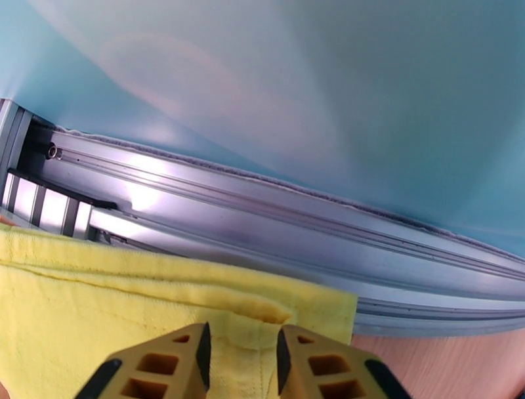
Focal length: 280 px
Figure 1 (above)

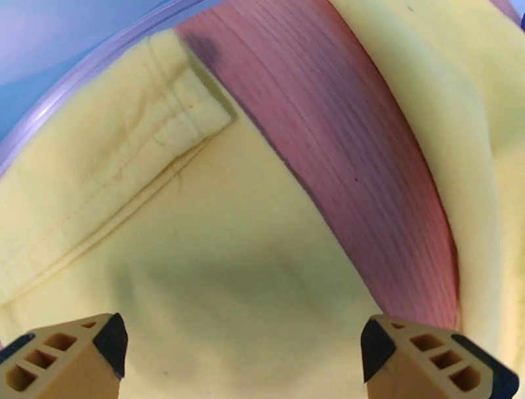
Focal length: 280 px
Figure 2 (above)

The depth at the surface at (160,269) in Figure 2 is 4 inches.
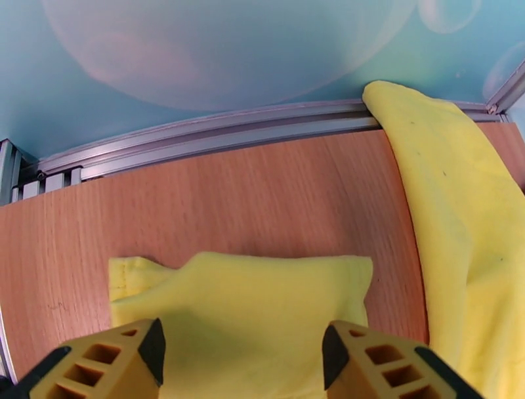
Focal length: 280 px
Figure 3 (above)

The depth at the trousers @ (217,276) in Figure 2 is 4 inches.
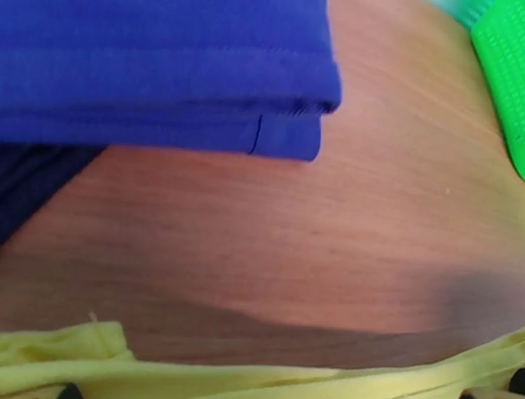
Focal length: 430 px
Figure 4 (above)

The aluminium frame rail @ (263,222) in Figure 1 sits 6 inches from the camera.
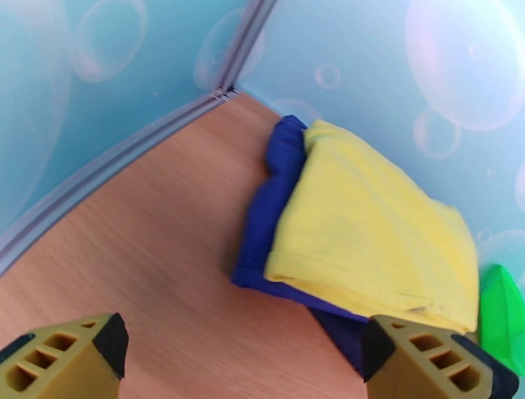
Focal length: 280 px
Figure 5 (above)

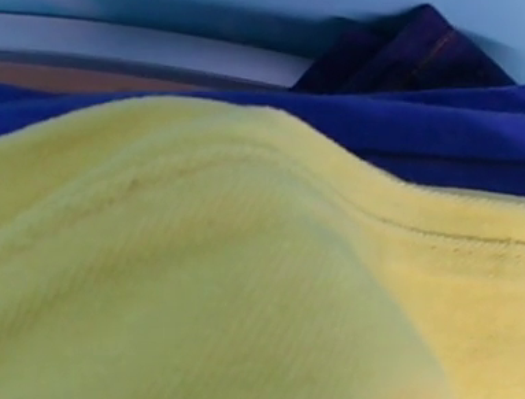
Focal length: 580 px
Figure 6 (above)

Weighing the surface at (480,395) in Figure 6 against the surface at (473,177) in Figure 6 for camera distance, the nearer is the surface at (480,395) in Figure 6.
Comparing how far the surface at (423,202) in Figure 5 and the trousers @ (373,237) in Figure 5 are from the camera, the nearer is the trousers @ (373,237) in Figure 5.
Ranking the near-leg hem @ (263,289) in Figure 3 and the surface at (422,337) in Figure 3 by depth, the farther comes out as the surface at (422,337) in Figure 3.
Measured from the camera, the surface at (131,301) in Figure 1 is 4 inches away.
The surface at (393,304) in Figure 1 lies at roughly 5 inches from the camera.
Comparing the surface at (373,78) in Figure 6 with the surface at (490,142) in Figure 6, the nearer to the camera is the surface at (490,142) in Figure 6.
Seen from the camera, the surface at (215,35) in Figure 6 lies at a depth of 11 inches.
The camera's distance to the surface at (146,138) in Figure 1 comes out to 6 inches.
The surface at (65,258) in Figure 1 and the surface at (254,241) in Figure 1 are 4 inches apart.
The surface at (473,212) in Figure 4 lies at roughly 11 inches from the camera.
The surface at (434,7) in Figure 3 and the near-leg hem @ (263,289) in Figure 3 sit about 11 inches from each other.
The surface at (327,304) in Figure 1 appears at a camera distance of 4 inches.
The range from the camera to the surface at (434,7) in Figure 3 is 6 inches.
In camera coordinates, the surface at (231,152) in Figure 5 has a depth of 14 inches.
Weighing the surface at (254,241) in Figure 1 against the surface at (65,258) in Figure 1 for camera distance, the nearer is the surface at (65,258) in Figure 1.
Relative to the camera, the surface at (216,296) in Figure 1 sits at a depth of 4 inches.
